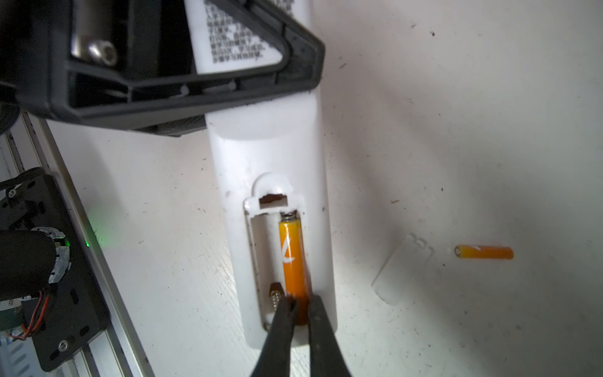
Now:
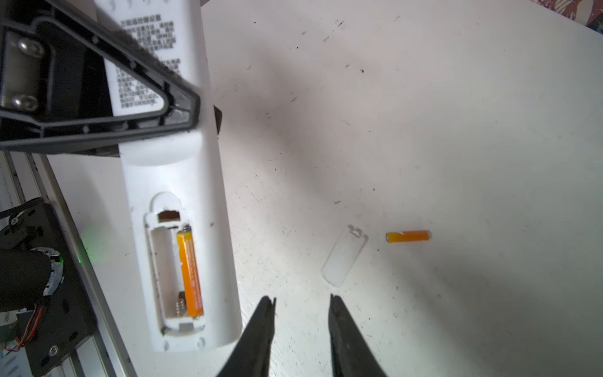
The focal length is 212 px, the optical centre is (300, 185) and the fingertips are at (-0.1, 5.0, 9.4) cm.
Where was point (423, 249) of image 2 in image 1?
[502, 270]
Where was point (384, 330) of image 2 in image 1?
[447, 361]
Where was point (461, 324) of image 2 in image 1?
[542, 363]
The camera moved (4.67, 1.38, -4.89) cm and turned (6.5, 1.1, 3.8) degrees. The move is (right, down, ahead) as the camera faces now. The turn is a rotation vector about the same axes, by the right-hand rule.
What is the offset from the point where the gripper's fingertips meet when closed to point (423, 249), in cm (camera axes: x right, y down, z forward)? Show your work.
Match in image 1: (502, 270)
Lens distortion: small
Corrected for the turn = (502, 270) rotated by (-6.5, -1.1, -3.8) degrees = (510, 283)
Parallax in x = 510 − 423 = 87 px
Pixels from centre = 510 − 300 = 210 px
Depth = (focal length × move right − pixels from centre × move ahead) ÷ parallax = (212 × 4.67 − 210 × (-4.89)) ÷ 87 = (990.04 − (-1026.9)) ÷ 87 = 2016.94 ÷ 87 = 23.2 cm
Right of the camera ≈ 13.5 cm
Down from the camera ≈ 6.6 cm
Offset = (right, down, depth) − fingertips = (13.5, 6.6, 23.2) − (-0.1, 5.0, 9.4) = (13.6, 1.6, 13.8) cm
Between the fingers? no
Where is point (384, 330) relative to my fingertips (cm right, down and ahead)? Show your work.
Match in image 1: (447, 361)
Lens distortion: small
Corrected for the turn = (447, 361) rotated by (-6.5, -1.1, -3.8) degrees = (469, 391)
Parallax in x = 469 − 384 = 85 px
Pixels from centre = 469 − 300 = 169 px
Depth = (focal length × move right − pixels from centre × move ahead) ÷ parallax = (212 × 4.67 − 169 × (-4.89)) ÷ 85 = (990.04 − (-826.41)) ÷ 85 = 1816.45 ÷ 85 = 21.4 cm
Right of the camera ≈ 8.5 cm
Down from the camera ≈ 13.8 cm
Offset = (right, down, depth) − fingertips = (8.5, 13.8, 21.4) − (-0.1, 5.0, 9.4) = (8.6, 8.8, 12.0) cm
Between the fingers? no
